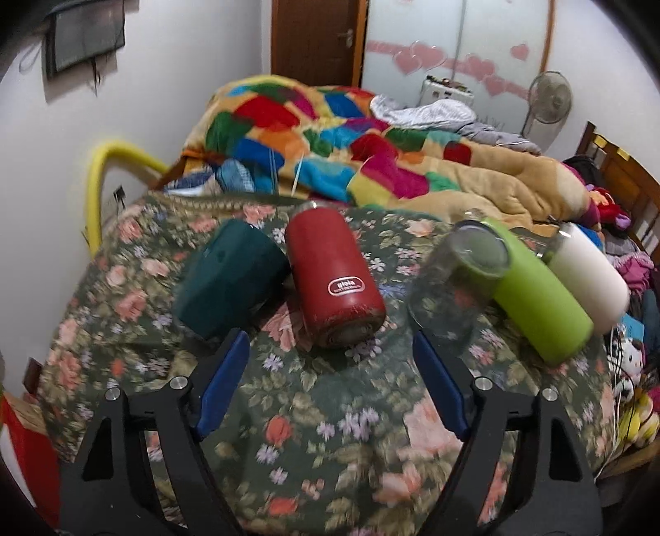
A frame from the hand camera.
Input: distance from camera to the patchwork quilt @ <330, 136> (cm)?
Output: Its depth is about 67.7 centimetres.
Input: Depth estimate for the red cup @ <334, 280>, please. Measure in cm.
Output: Roughly 17.2 centimetres from the viewpoint.
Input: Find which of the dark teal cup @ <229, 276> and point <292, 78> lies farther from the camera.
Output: The farther one is point <292, 78>.
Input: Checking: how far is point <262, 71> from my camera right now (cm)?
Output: 208.4 centimetres or so.
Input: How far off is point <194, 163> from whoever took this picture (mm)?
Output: Close to 628 millimetres.
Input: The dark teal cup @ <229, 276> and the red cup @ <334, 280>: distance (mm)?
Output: That's roughly 74 millimetres.
